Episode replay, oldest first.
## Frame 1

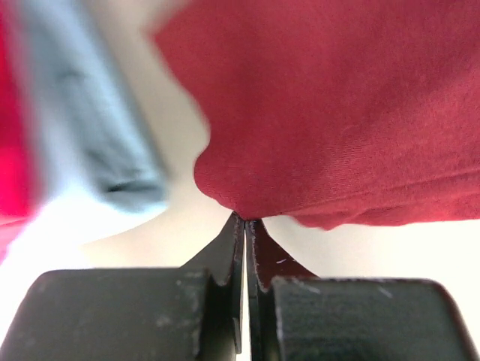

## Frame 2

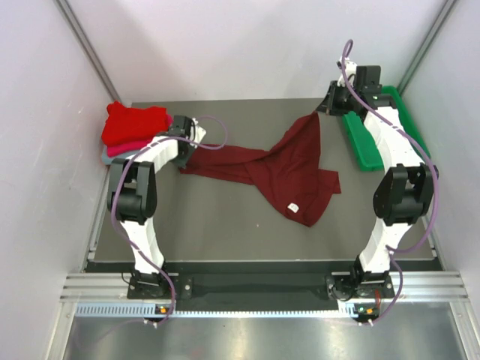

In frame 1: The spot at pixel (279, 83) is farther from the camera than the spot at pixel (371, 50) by two centimetres.
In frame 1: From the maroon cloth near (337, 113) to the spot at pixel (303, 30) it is four centimetres.
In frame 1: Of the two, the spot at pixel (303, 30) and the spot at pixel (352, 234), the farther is the spot at pixel (352, 234).
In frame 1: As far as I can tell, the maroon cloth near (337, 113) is thirteen centimetres from the camera.
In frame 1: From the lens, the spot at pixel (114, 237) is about twenty-seven centimetres away.
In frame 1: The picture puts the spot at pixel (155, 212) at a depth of eighteen centimetres.
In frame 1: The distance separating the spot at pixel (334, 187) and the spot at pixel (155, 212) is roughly eleven centimetres.
